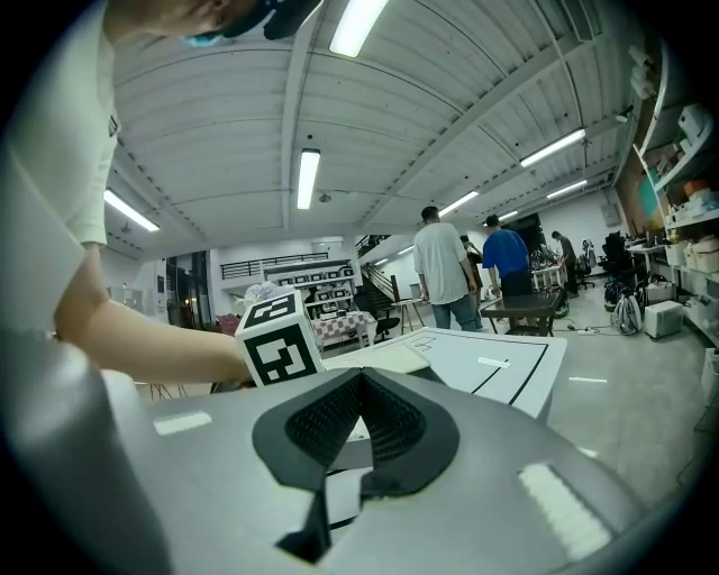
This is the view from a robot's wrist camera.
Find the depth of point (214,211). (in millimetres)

2233 millimetres

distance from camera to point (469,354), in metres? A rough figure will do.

0.42 metres

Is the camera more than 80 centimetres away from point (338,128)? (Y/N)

Y

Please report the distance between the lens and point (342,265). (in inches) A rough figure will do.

149 inches

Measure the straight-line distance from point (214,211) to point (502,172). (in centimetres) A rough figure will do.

535 centimetres

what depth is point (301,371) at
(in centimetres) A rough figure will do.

14 centimetres

